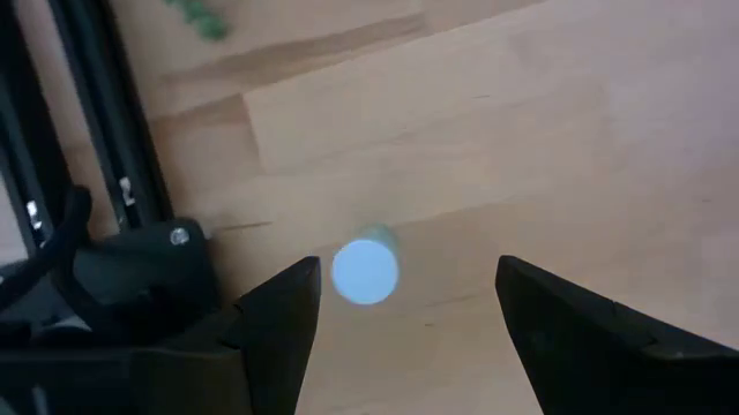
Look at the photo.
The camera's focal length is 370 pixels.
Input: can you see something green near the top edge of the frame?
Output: Yes, there's a blurry green thing near the top edge.
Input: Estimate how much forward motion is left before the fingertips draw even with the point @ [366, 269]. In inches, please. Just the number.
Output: 1.4
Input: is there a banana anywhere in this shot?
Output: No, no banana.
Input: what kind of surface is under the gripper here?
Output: It's a light wooden surface with visible grain and board seams.
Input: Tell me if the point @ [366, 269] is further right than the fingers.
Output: No
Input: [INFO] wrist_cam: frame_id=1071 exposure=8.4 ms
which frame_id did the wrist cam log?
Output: The logged frame_id is 1071.
